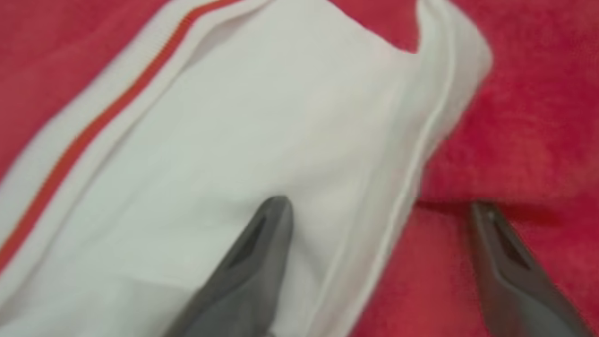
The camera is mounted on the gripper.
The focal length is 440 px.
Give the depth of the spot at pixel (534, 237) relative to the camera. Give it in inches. ~3.5in
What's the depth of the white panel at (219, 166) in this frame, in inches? ~4.4in
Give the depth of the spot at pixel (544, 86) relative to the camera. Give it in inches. ~3.6in
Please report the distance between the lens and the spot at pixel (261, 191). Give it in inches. ~4.2in
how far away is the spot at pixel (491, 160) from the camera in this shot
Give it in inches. ~3.7in
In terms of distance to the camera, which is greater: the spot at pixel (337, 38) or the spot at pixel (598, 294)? The spot at pixel (337, 38)
